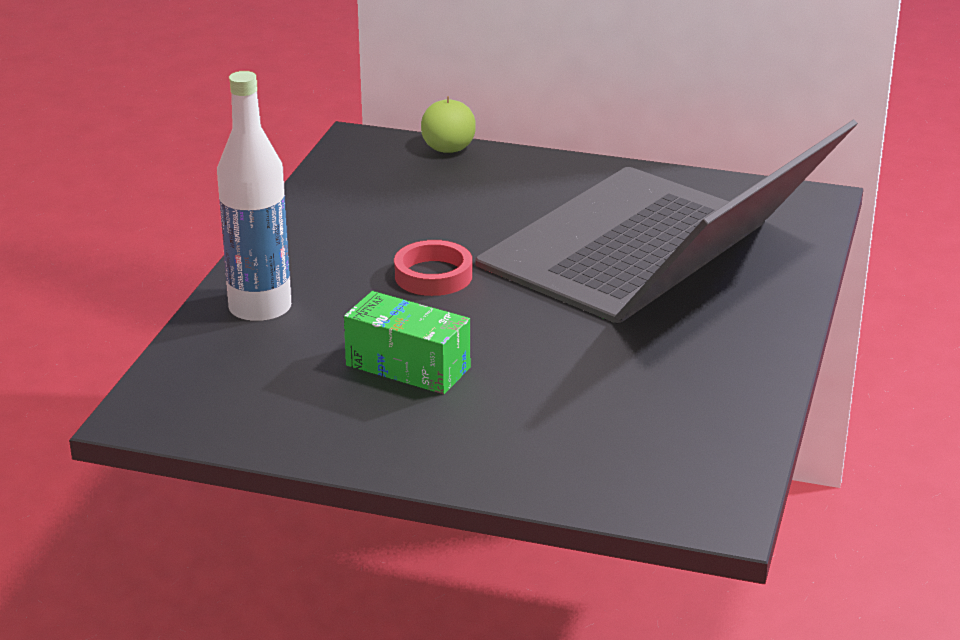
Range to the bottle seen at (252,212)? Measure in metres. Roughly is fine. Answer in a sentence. The depth is 2.1m.
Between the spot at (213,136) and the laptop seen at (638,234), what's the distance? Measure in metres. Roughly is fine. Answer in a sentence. It's about 1.9m.
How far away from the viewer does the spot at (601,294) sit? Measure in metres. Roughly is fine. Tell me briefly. 2.3m.
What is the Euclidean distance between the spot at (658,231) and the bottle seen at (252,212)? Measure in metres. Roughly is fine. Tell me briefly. Roughly 0.5m in a straight line.
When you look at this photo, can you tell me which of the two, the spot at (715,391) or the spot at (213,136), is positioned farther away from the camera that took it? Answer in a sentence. I'd go with the spot at (213,136).
